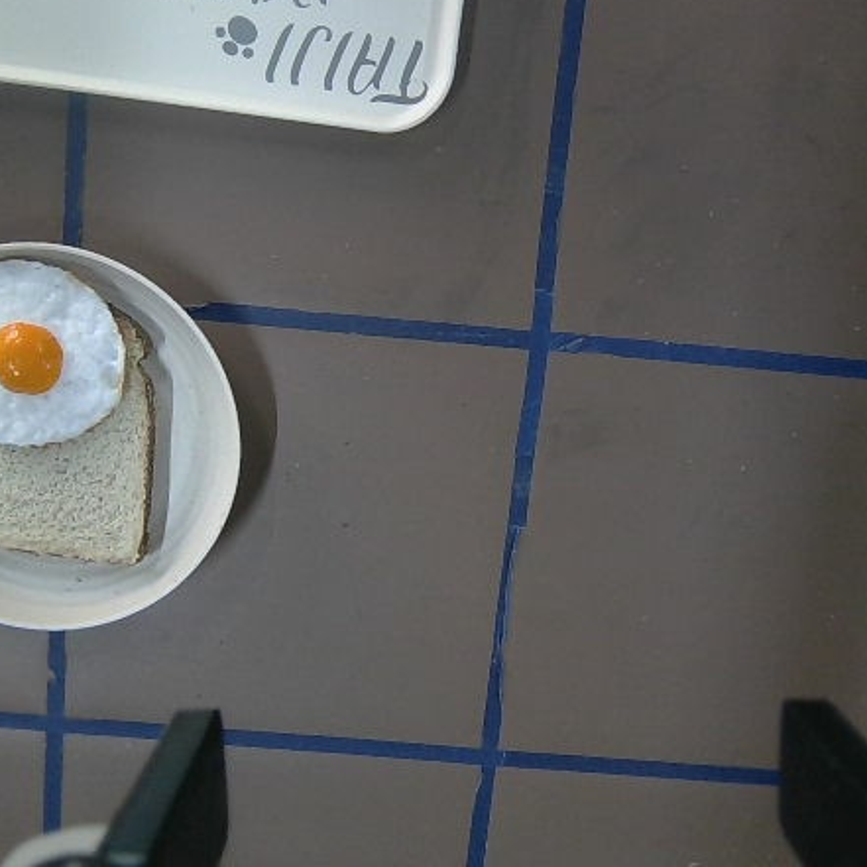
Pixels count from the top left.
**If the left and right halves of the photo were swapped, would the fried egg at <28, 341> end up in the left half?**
no

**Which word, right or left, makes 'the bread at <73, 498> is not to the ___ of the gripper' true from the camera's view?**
right

